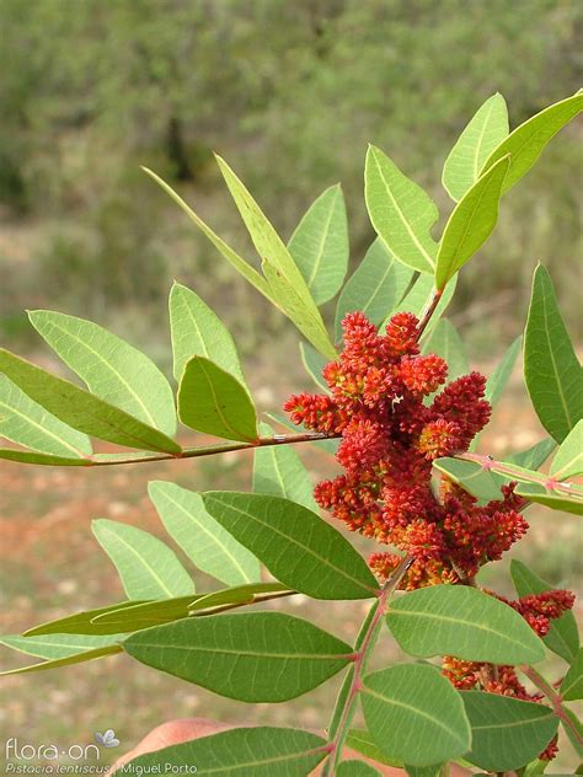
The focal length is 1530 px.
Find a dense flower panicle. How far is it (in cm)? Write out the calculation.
Location: (404, 471)
Edges: (345, 320), (551, 755)
Span in pixels = √((551 − 345)² + (755 − 320)²) = 481 px
Actual span ≈ 7.1 cm
Distance from the camera = focal length × actual span / span in pixels = 1530 × 7.1 / 481 = 22.6 cm
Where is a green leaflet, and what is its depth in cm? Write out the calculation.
Location: (244, 653)
Edges: (123, 646), (347, 660)
Span in pixels = √((347 − 123)² + (660 − 646)²) = 224 px
Actual span ≈ 3.0 cm
Distance from the camera = focal length × actual span / span in pixels = 1530 × 3.0 / 224 = 20.5 cm
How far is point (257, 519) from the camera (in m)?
0.203
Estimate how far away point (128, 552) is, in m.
0.269
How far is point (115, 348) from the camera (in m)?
0.227
